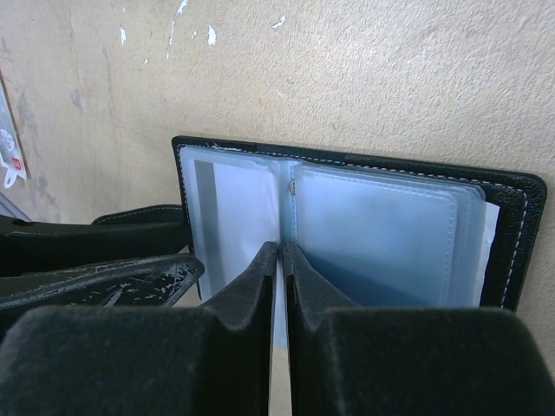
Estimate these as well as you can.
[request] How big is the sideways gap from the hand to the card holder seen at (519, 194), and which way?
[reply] right by 6.4 cm
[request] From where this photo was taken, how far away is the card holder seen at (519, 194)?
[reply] 9.0 cm
